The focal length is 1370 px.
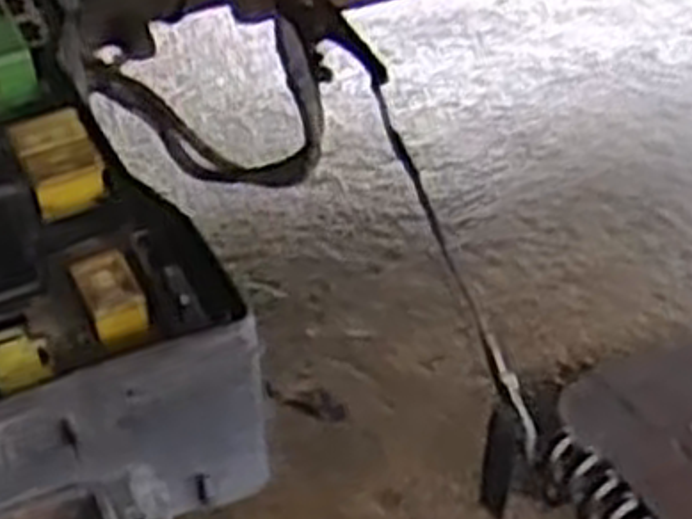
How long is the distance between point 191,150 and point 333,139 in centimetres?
78.7

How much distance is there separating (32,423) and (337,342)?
901 millimetres

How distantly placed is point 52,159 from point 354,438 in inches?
30.40

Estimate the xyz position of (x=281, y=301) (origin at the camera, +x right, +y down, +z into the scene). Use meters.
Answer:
(-0.064, 0.042, 1.362)

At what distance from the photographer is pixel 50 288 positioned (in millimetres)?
383

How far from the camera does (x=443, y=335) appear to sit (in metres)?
1.270

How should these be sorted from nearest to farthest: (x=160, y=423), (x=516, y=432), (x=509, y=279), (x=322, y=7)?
(x=160, y=423) < (x=516, y=432) < (x=322, y=7) < (x=509, y=279)

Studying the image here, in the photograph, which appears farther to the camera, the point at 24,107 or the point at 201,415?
the point at 24,107

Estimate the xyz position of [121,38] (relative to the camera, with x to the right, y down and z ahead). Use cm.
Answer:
(-17.2, -17.0, 103.8)

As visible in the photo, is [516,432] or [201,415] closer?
[201,415]

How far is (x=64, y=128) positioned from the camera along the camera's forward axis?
1.325ft

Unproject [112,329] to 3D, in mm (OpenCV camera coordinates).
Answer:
(-62, 19, 361)

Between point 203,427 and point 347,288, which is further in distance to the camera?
point 347,288

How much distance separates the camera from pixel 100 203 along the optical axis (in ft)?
1.310

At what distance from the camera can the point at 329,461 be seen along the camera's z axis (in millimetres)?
1128

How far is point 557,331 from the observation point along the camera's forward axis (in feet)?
4.248

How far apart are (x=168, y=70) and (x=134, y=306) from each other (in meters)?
1.348

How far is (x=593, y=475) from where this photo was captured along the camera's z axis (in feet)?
1.859

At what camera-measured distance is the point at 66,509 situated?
1.170 ft

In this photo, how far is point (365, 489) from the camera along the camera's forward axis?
1.079 meters

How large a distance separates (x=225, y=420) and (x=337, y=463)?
0.767m

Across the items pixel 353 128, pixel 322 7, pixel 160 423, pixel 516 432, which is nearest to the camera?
pixel 160 423

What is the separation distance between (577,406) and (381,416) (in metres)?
0.170
